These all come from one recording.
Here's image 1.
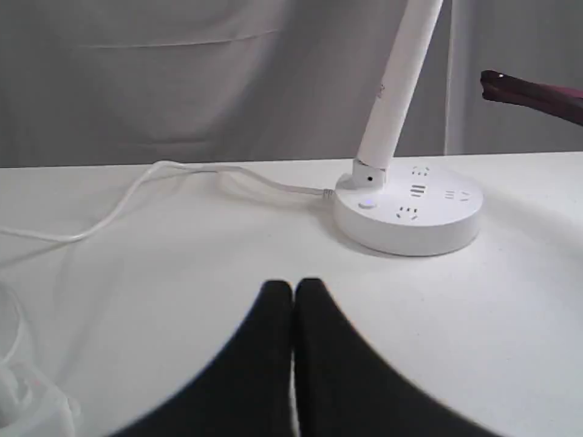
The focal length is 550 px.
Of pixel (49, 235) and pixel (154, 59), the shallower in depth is pixel (49, 235).
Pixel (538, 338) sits 0.407 metres from the camera.
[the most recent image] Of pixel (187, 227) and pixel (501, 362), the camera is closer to pixel (501, 362).
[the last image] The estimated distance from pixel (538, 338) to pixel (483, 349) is 0.044 metres.
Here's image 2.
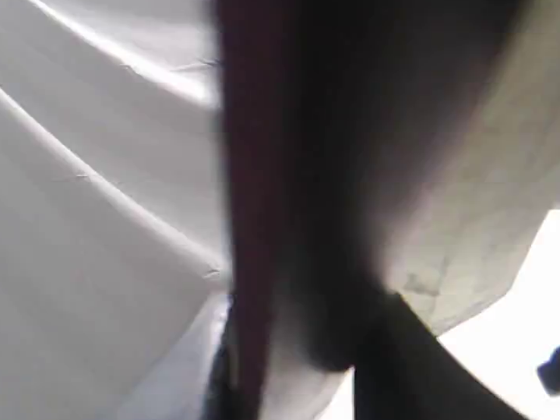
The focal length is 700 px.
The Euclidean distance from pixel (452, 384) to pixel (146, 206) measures 1.299 metres.
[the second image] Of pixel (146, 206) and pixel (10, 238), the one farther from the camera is pixel (146, 206).
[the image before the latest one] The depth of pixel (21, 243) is 0.536 metres.
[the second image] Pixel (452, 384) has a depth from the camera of 0.089 metres.
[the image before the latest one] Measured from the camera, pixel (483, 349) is 0.399 metres away.
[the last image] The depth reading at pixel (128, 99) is 1.349 metres.
